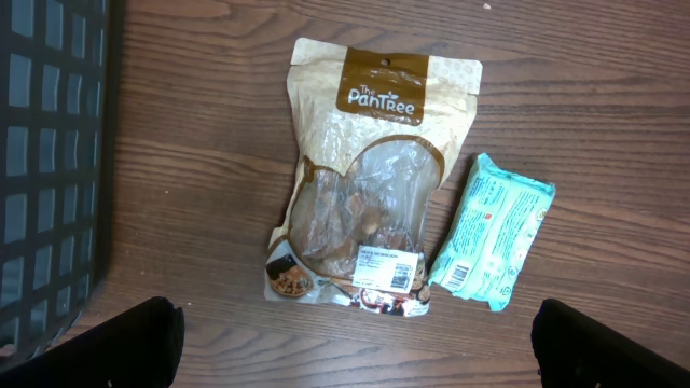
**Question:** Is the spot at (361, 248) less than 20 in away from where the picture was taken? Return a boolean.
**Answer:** true

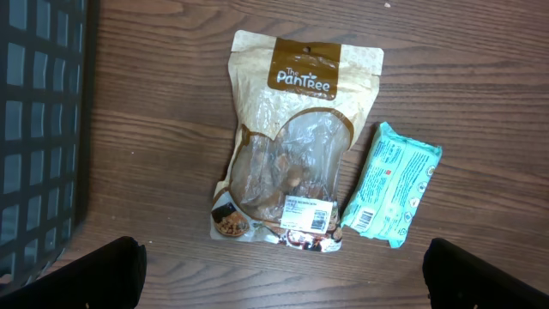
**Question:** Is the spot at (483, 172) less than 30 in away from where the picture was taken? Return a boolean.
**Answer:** true

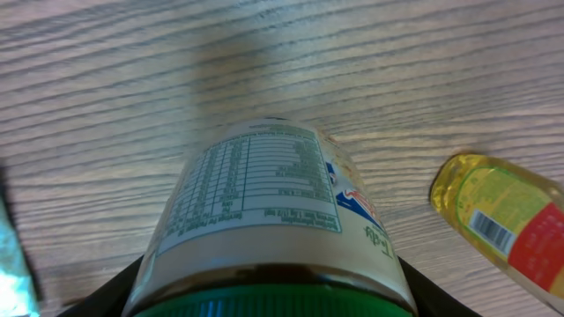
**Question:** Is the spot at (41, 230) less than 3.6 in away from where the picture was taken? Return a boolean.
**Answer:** false

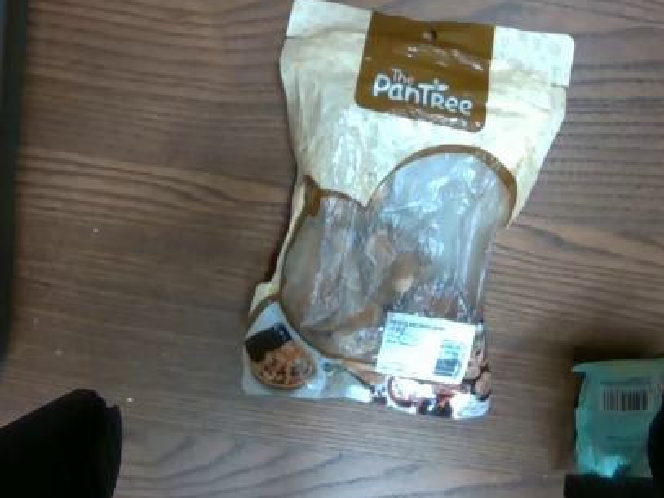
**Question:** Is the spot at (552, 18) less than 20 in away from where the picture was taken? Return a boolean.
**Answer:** true

